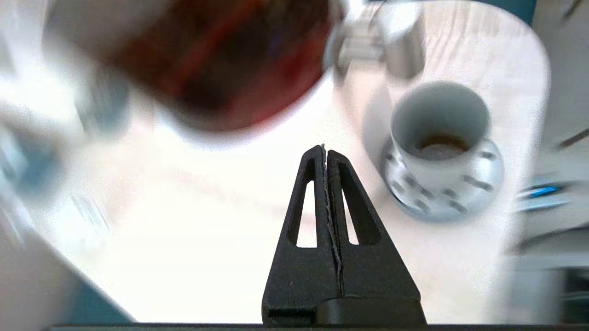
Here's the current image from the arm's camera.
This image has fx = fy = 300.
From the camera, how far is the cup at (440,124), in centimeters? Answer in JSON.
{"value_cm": 30.2}
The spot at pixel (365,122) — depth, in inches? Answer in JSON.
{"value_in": 11.1}
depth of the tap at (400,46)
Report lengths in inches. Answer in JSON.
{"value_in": 6.8}
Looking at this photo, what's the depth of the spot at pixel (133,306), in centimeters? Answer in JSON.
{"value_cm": 51.3}
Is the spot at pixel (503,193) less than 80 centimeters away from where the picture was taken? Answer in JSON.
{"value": true}
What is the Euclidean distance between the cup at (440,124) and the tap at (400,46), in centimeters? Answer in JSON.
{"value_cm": 15.7}
